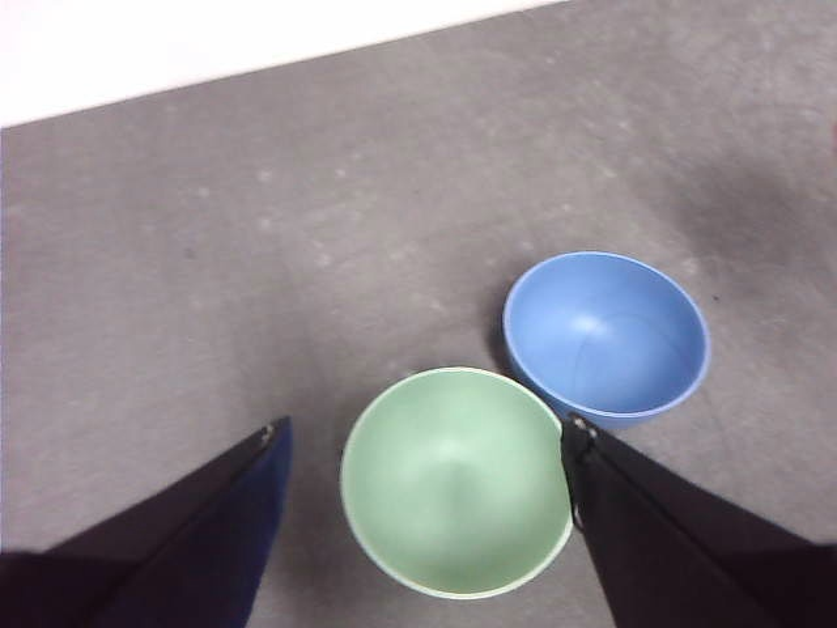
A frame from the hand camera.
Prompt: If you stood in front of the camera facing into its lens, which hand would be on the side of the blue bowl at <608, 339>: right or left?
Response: Left.

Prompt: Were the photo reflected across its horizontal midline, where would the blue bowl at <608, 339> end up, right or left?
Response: Right.

